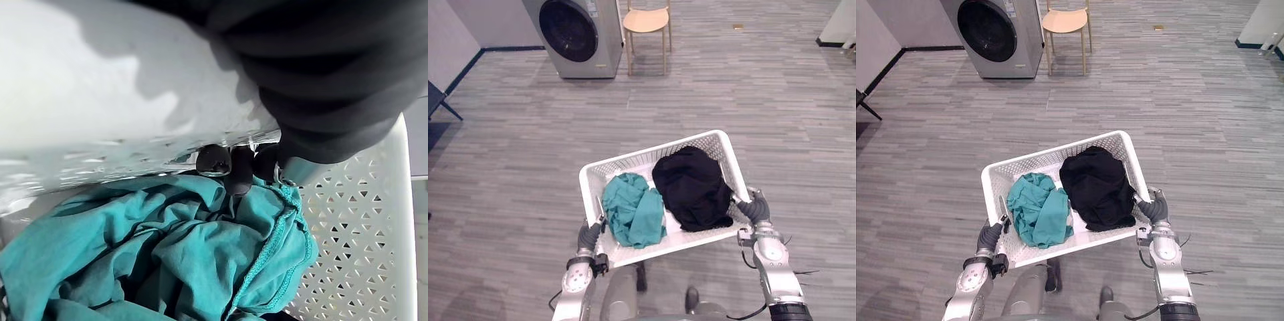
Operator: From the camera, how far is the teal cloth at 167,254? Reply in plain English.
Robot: That's 12.4 centimeters.
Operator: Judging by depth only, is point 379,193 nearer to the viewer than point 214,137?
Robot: No
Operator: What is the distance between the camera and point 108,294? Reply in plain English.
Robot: 11.5 centimeters or so.
